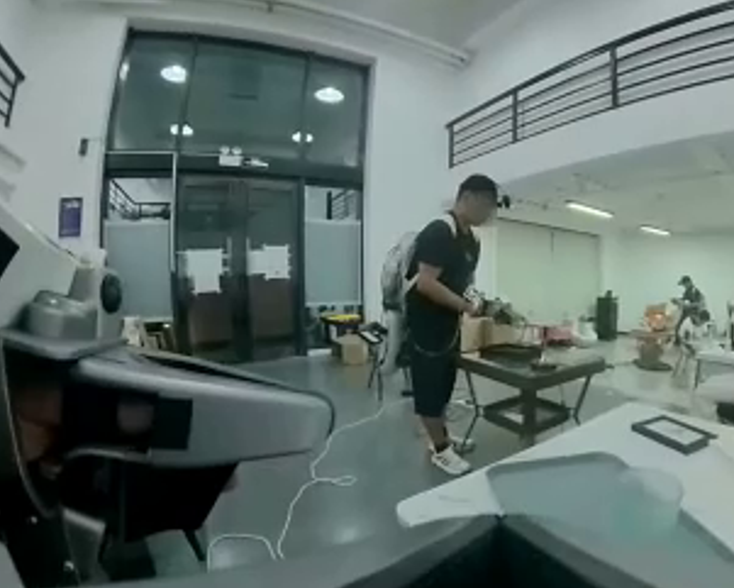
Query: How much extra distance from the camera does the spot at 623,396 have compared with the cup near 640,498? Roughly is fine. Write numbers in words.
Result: two hundred seventy-three centimetres
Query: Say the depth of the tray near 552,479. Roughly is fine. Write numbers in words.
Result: forty-eight centimetres
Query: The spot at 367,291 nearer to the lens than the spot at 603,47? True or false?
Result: false
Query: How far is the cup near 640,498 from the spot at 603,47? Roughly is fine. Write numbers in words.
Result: four hundred fifty-three centimetres
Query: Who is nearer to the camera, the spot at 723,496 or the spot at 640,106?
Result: the spot at 723,496
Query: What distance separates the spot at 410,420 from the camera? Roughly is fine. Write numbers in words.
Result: two hundred seventy-four centimetres
